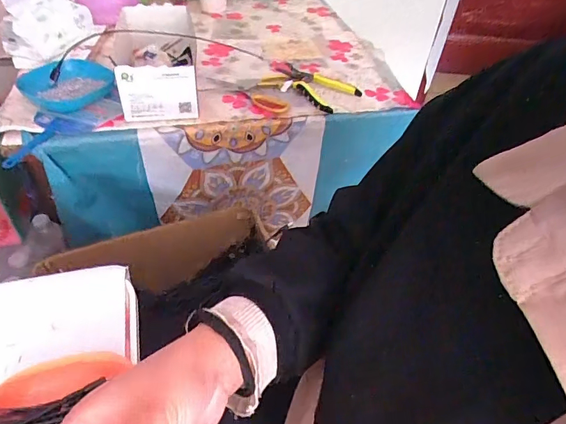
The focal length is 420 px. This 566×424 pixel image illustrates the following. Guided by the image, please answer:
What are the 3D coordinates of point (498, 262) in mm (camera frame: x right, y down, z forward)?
(91, 21, 178)

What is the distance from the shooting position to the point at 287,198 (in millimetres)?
882

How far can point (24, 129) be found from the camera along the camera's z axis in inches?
25.38

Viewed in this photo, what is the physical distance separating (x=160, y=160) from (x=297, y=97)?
0.274 meters

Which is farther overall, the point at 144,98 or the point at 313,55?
the point at 313,55

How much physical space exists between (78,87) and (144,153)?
17.6 cm

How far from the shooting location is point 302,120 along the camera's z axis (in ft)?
2.450

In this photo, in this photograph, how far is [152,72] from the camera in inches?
25.23

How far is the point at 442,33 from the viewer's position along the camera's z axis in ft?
5.292

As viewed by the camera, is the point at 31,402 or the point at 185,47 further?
the point at 185,47

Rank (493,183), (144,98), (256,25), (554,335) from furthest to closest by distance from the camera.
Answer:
(256,25), (144,98), (493,183), (554,335)

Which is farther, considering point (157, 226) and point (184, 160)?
point (157, 226)

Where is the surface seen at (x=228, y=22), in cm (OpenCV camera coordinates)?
(-12.7, -44.3, 98.8)

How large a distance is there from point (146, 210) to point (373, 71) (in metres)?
0.530

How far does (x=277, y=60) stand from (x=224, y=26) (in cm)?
22.2

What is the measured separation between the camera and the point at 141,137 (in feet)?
2.225

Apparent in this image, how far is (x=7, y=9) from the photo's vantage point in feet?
2.277

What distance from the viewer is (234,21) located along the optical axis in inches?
38.64

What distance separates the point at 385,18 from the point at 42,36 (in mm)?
1068

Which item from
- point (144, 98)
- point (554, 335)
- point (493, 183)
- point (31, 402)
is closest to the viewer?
point (554, 335)

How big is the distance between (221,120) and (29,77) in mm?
329

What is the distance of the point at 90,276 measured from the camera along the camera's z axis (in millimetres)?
503

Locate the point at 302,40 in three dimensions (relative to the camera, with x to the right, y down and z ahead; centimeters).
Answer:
(4.5, -38.7, 95.4)
